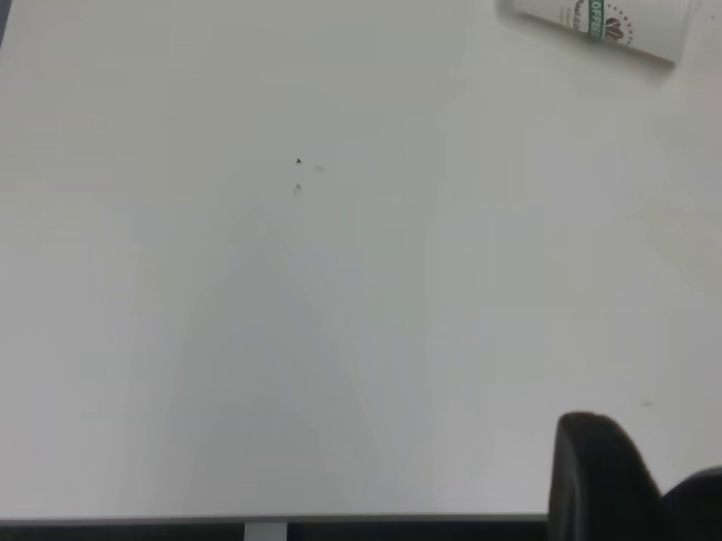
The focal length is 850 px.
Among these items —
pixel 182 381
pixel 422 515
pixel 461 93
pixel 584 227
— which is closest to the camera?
pixel 422 515

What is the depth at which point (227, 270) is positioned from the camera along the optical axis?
1.779 ft

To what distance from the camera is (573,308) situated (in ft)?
1.730

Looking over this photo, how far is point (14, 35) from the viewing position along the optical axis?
0.634 meters

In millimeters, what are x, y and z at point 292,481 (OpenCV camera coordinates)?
(-39, 120, 481)

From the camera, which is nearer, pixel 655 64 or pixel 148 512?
pixel 148 512

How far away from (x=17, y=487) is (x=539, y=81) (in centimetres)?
42.9

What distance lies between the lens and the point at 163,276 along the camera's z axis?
0.541 metres

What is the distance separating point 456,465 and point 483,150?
0.218 m

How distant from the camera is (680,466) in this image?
18.99 inches

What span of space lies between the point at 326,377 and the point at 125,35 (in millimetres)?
308

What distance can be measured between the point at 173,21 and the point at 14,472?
34.1cm

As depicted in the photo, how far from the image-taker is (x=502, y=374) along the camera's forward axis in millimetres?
508

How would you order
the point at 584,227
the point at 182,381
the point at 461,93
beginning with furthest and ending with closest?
1. the point at 461,93
2. the point at 584,227
3. the point at 182,381

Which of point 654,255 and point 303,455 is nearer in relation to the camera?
point 303,455

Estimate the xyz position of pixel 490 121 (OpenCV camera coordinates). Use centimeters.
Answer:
(9.0, -10.3, 59.3)

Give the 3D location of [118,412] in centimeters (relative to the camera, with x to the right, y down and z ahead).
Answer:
(-14.2, 8.3, 50.0)

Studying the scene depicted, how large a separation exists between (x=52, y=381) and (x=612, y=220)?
364 mm

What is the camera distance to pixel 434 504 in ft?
1.556

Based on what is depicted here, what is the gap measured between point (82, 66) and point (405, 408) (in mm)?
344

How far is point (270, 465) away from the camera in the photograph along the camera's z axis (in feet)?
1.591

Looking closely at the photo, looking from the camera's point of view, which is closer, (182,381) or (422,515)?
(422,515)

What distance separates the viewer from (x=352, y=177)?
57.4cm
